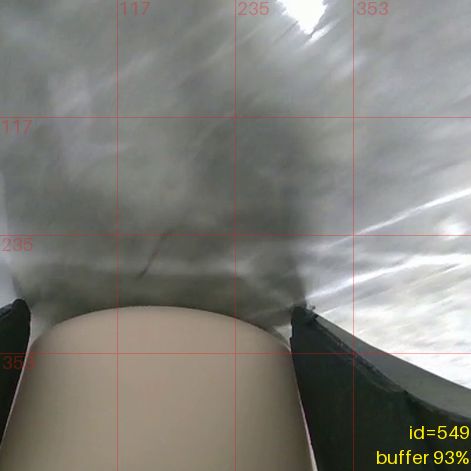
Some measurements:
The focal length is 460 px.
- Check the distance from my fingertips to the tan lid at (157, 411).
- 4.5 centimeters
